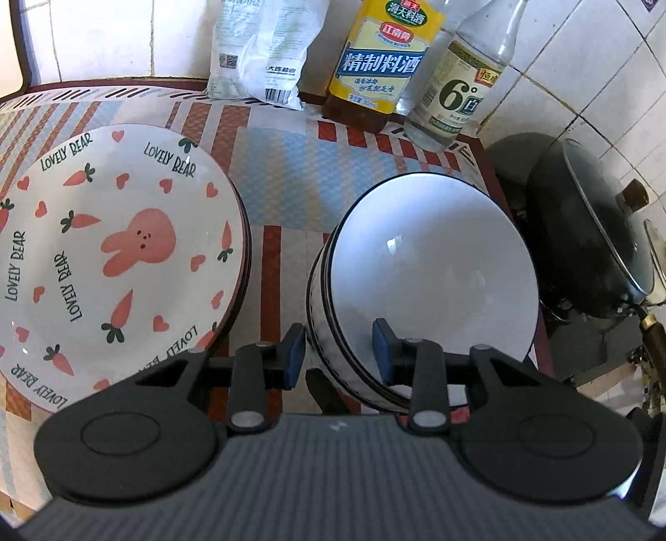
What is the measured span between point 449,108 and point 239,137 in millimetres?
218

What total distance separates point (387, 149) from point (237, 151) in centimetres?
16.0

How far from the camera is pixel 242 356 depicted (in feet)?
0.299

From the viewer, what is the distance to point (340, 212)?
0.872ft

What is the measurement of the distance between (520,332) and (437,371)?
81 millimetres

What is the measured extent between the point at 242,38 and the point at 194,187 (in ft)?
0.547

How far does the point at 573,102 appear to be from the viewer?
0.328 metres

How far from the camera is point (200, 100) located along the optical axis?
27.9 cm

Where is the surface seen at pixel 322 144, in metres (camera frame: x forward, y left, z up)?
(0.295, 0.015, 0.113)

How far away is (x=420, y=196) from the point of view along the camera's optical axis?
157 mm

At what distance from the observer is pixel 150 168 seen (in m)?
0.192

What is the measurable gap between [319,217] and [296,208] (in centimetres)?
2.1

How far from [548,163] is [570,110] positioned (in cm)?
14.6

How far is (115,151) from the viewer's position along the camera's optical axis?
18.3 centimetres

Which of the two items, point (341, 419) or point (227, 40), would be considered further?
point (227, 40)

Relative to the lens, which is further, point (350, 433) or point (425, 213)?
point (425, 213)

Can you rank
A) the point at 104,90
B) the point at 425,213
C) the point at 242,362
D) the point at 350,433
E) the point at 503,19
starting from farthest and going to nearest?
the point at 104,90, the point at 503,19, the point at 425,213, the point at 242,362, the point at 350,433

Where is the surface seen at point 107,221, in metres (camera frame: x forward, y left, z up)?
(0.176, 0.162, 0.026)

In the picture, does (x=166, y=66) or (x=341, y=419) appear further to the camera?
(x=166, y=66)

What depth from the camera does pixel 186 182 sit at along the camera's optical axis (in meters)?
0.194

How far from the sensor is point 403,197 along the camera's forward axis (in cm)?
15.6

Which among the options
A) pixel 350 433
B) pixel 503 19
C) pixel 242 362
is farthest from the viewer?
pixel 503 19

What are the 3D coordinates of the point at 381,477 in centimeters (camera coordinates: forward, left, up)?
(4.4, -0.7, -3.8)
